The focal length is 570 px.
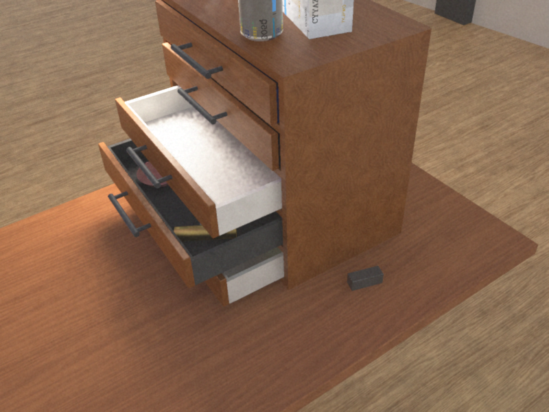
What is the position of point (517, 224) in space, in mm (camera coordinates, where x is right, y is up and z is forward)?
(982, -76, 2318)

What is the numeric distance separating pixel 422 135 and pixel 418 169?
1559mm

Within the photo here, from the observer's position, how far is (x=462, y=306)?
6.580ft

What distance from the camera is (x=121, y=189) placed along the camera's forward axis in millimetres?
1138

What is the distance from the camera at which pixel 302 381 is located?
0.926 metres

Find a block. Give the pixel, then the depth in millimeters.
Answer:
[365,278], 1058 millimeters

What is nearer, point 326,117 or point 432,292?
point 326,117

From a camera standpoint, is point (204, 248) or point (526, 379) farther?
point (526, 379)

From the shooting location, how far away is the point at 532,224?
7.596 feet

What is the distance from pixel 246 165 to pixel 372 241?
298 millimetres

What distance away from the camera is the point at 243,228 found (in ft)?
3.481

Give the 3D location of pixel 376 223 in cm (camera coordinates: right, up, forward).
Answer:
(19.8, -3.4, 111.7)

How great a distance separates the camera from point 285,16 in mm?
964

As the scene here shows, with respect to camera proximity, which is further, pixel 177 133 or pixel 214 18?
pixel 177 133

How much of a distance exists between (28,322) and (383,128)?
0.718 meters

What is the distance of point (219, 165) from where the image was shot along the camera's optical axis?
3.515ft

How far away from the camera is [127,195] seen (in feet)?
3.622

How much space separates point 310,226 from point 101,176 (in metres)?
1.869
